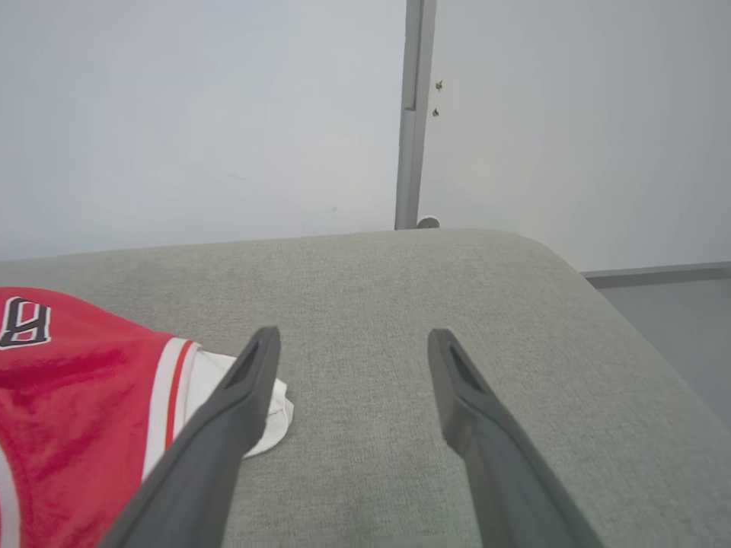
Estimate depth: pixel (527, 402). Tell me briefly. The distance between the lens and pixel (527, 402) is 252 millimeters.
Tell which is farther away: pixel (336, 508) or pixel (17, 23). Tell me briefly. Between pixel (336, 508) and pixel (17, 23), the object deeper in the scene is pixel (17, 23).
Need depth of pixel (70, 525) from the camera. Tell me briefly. From where the picture was taken, pixel (70, 525) is about 168 millimeters away.
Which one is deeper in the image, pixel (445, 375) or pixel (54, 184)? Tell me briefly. From the camera's viewpoint, the farther of pixel (54, 184) and pixel (445, 375) is pixel (54, 184).
